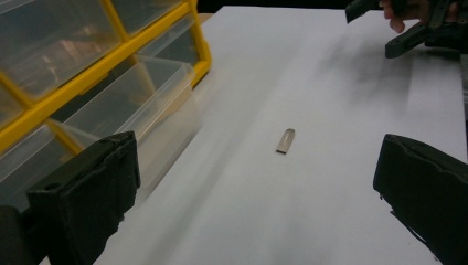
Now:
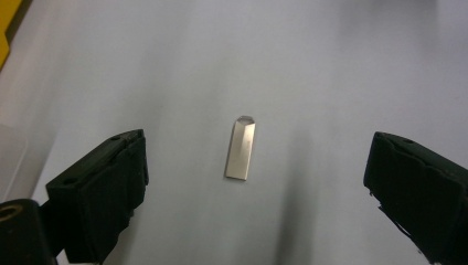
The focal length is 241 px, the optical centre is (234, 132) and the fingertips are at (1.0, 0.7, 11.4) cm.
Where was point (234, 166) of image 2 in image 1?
[281, 146]
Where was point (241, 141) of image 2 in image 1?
[287, 138]
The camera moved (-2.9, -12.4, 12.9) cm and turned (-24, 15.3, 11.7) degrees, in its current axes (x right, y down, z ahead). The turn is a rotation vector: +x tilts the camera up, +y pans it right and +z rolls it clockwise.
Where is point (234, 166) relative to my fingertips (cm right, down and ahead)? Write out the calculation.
In image 1: (281, 146)
Lens distortion: small
With the camera's turn undone = (281, 146) rotated by (24, -15.3, -11.7) degrees = (208, 38)
Shift in y = 38 - 166 = -128 px
Pixels from centre = 38 - 132 = -94 px
Depth = (focal length * move down - pixels from centre * move ahead) / shift = (241 * (-12.4) - (-94) * 12.9) / (-128) = (-2988.4 - (-1212.6)) / (-128) = -1775.8 / (-128) = 13.9 cm
Right of the camera = (x - centre x) * depth / focal length = (234 - 234) * 13.9 / 241 = 0.0 cm
Down from the camera = (y - centre y) * depth / focal length = (166 - 132) * 13.9 / 241 = 2.0 cm
Offset = (right, down, depth) - fingertips = (0.0, 2.0, 13.9) - (1.0, 0.7, 11.4) = (-1.0, 1.3, 2.5) cm
Between the fingers? no
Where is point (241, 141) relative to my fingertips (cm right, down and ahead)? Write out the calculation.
In image 1: (287, 138)
Lens distortion: small
With the camera's turn undone = (287, 138) rotated by (24, -15.3, -11.7) degrees = (212, 28)
Shift in y = 28 - 141 = -113 px
Pixels from centre = 28 - 132 = -104 px
Depth = (focal length * move down - pixels from centre * move ahead) / shift = (241 * (-12.4) - (-104) * 12.9) / (-113) = (-2988.4 - (-1341.6)) / (-113) = -1646.8 / (-113) = 14.6 cm
Right of the camera = (x - centre x) * depth / focal length = (241 - 234) * 14.6 / 241 = 0.4 cm
Down from the camera = (y - centre y) * depth / focal length = (141 - 132) * 14.6 / 241 = 0.5 cm
Offset = (right, down, depth) - fingertips = (0.4, 0.5, 14.6) - (1.0, 0.7, 11.4) = (-0.6, -0.2, 3.2) cm
Between the fingers? no
